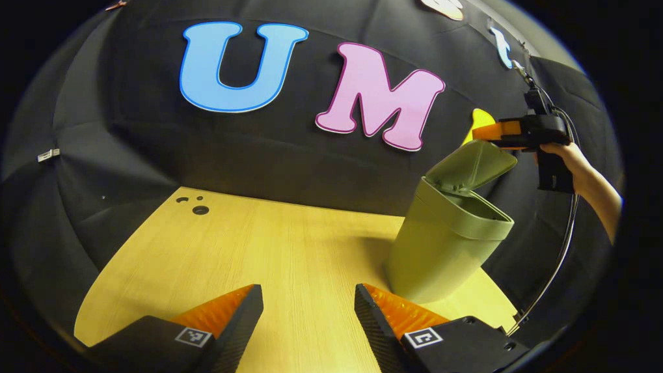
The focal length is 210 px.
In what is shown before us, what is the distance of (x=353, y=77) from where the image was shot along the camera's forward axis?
19.33 inches

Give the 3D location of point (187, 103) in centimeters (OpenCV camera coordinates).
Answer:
(-37.3, -26.2, 41.7)

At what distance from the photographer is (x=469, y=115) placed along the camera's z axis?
603mm

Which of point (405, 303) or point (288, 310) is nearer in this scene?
point (405, 303)

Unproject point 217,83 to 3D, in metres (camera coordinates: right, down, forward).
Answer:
(-0.274, -0.302, 0.409)

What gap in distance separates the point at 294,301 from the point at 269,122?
499 mm

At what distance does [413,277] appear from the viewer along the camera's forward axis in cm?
40.7

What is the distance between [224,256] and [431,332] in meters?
0.47

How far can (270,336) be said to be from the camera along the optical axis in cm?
26.1

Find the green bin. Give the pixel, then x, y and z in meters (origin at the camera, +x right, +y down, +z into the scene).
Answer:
(449, 242), at (0.225, 0.114, 0.335)

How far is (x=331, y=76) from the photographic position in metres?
0.48

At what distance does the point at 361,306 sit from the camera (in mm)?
122

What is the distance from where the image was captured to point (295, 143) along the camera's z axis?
1.881ft

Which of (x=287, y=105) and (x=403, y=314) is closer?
(x=403, y=314)

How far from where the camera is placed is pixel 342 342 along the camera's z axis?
28.2 centimetres

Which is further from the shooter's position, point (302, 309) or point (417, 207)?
point (417, 207)

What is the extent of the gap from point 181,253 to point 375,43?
792mm

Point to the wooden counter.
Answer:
(280, 262)

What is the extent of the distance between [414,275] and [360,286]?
13.71 inches
